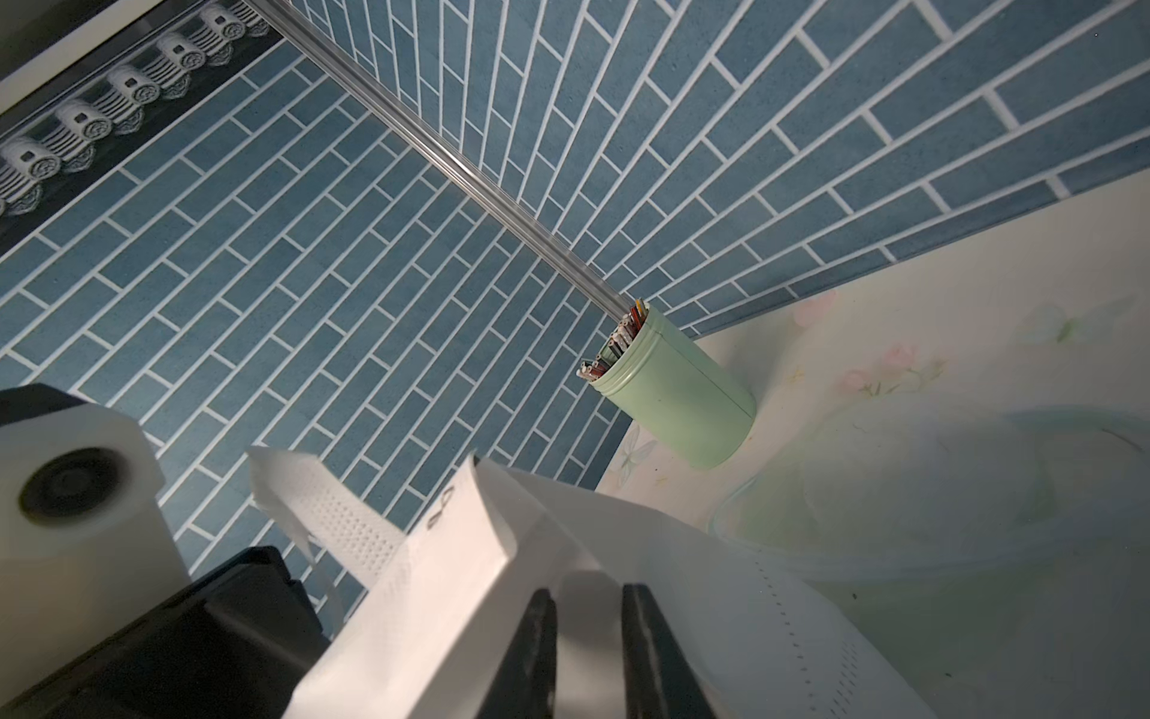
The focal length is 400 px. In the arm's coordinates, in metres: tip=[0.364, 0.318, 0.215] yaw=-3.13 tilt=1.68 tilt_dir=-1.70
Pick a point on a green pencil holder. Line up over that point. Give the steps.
Green pencil holder: at (665, 383)
Where the gripper would land: (609, 622)
Error right in the image ≈ 0.015 m
Error up in the image ≈ 0.320 m
Image right, in the arm's axes = (cos(yaw), sin(yaw)) = (cos(-3.13), sin(-3.13)) = (-1.000, -0.012)
Image up, in the arm's axes = (-sin(yaw), cos(yaw)) = (0.012, -1.000)
Move = error right · image right + error up · image up = 0.015 · (-1.000, -0.012) + 0.320 · (0.012, -1.000) = (-0.011, -0.320) m
New position = tip + move = (0.364, 0.318) + (-0.011, -0.320) = (0.353, -0.002) m
Length of the move = √((-0.011)² + (-0.320)²) = 0.320 m
Lined up already (within 0.02 m)? 0.320 ≥ 0.02, so no
